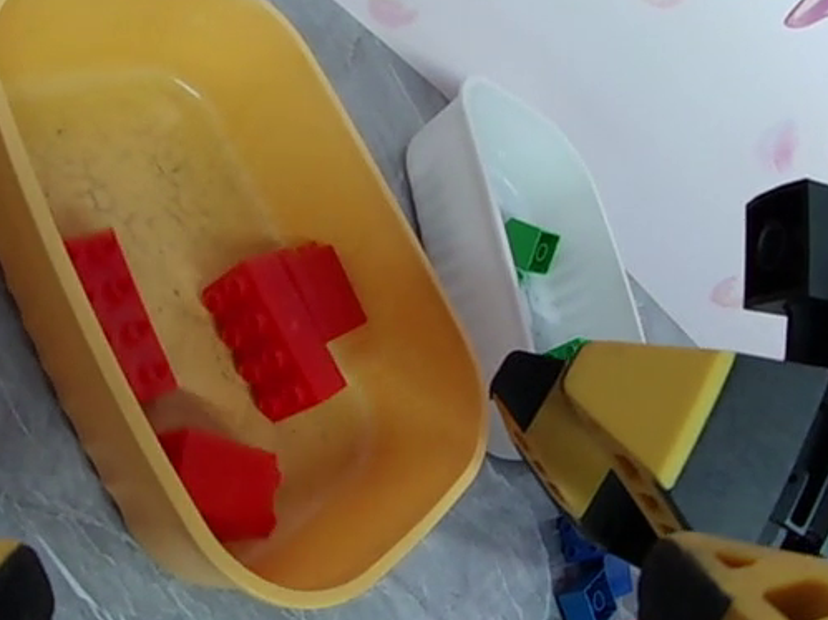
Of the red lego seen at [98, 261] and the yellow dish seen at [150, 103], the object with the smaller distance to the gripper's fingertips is the red lego.
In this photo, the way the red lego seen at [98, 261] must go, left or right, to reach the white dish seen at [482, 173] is right.
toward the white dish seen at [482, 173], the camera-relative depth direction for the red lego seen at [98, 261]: farther
